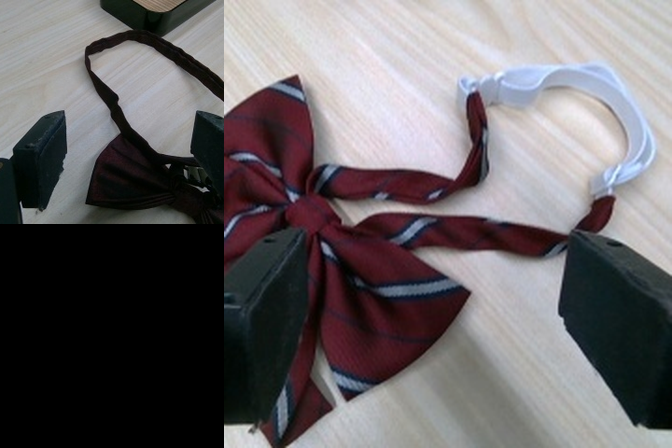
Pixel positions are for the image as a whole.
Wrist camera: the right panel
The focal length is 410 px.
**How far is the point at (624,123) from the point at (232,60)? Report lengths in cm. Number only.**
18.0

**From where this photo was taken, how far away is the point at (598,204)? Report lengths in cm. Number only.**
16.7

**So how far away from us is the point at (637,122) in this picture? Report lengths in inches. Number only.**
6.9

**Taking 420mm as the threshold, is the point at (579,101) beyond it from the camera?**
nope

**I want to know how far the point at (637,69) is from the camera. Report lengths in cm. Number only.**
19.7

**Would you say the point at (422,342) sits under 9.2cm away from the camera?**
nope

